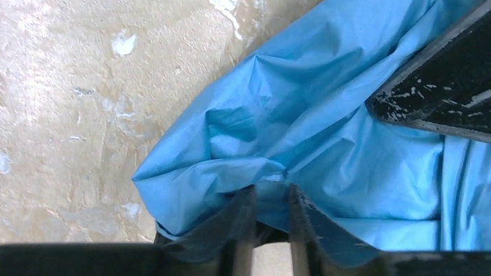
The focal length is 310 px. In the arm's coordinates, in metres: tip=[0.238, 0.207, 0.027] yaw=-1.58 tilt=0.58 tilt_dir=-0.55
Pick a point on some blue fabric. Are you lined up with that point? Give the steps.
Blue fabric: at (422, 190)
Where the gripper would land: (271, 207)
Error right in the picture: about 0.071 m
Error up in the picture: about 0.007 m
Picture right, in the arm's axes = (cos(yaw), sin(yaw)) = (cos(-1.58), sin(-1.58)) = (-0.009, -1.000)
Picture up, in the arm's axes = (-sin(yaw), cos(yaw)) = (1.000, -0.009)
Move = error right * picture right + error up * picture up = 0.071 * (-0.009, -1.000) + 0.007 * (1.000, -0.009) = (0.006, -0.071) m
Target = tip + move = (0.238, 0.207) + (0.006, -0.071) = (0.244, 0.136) m
Distance to move = sqrt(0.006^2 + (-0.071)^2) = 0.071 m
Lined up (within 0.02 m)? 0.071 >= 0.02, so no
